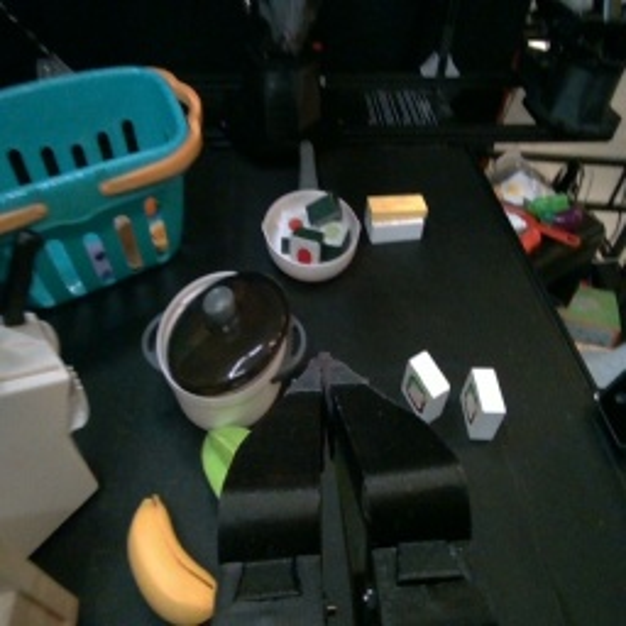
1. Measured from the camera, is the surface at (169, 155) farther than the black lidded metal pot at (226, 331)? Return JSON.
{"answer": true}
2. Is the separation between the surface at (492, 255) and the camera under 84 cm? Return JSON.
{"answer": true}
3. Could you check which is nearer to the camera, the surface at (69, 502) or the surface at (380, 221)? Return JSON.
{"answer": "surface at (69, 502)"}
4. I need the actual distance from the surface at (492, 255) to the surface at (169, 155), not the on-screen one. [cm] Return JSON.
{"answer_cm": 38.0}
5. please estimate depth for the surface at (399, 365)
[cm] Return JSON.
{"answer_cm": 38.5}
